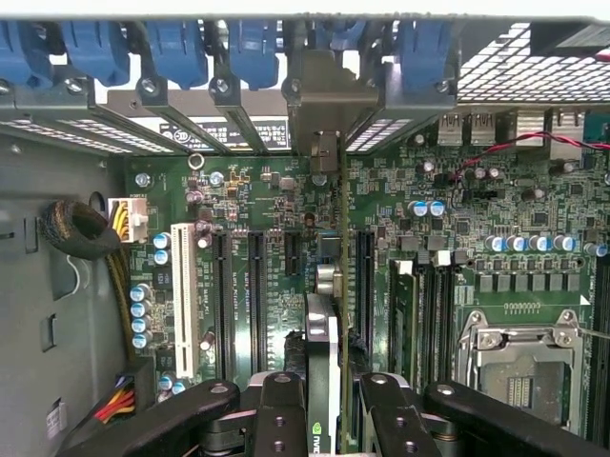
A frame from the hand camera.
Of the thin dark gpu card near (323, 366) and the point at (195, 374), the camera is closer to the thin dark gpu card near (323, 366).
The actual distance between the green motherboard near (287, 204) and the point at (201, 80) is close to 12.1 cm.
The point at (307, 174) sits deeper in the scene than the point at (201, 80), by 11.7 cm.
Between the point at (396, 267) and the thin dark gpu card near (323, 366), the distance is 9.6 cm.
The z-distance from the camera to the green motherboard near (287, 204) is 21.5 cm.
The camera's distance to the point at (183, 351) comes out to 20.8 cm.
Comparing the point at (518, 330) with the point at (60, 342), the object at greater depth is the point at (518, 330).
